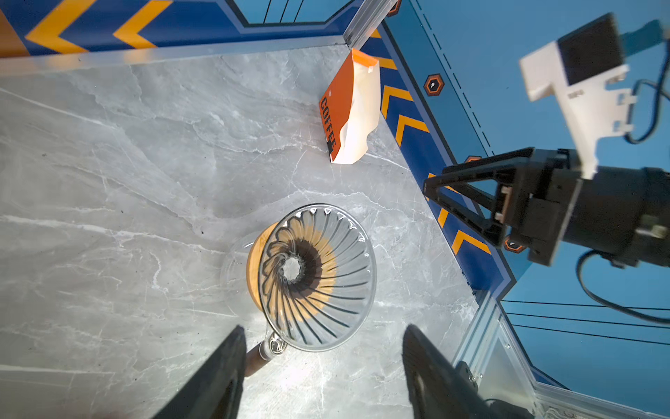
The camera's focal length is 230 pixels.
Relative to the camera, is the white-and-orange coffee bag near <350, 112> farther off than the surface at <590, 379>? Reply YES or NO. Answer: NO.
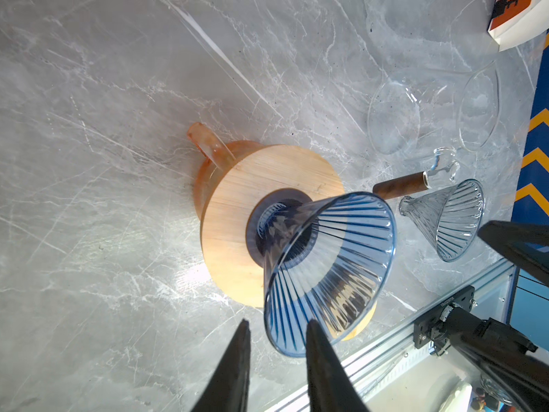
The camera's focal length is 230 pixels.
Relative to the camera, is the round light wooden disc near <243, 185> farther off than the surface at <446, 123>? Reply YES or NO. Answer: NO.
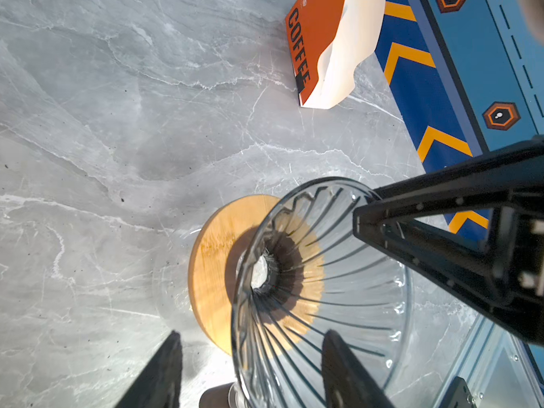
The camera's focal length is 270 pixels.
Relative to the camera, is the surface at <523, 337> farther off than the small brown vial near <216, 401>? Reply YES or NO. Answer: NO.
